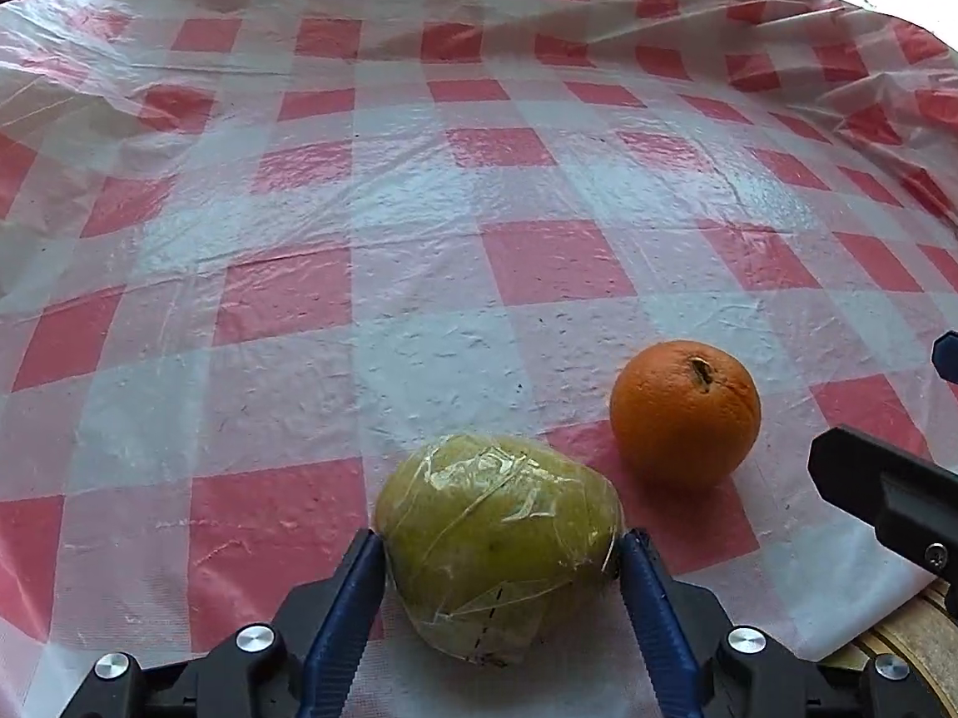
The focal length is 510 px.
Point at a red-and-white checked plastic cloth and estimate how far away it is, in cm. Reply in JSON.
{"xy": [244, 215], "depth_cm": 22.2}
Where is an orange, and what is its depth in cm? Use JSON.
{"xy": [683, 403], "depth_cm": 13.3}
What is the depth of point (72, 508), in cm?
12.8
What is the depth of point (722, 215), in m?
0.254
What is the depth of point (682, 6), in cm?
42.1
